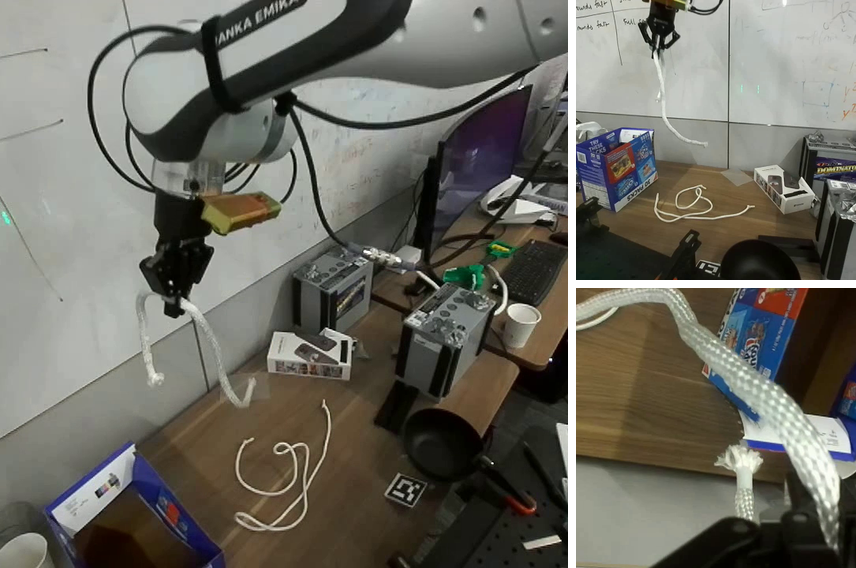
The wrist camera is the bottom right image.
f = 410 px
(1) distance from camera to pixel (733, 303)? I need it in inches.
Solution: 24.5
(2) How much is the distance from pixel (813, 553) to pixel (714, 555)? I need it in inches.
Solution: 1.0
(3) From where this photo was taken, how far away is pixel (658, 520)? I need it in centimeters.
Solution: 63.3
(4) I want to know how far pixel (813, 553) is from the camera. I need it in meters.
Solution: 0.099
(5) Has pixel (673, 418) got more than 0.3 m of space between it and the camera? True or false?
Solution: True
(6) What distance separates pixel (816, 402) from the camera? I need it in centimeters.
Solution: 65.6
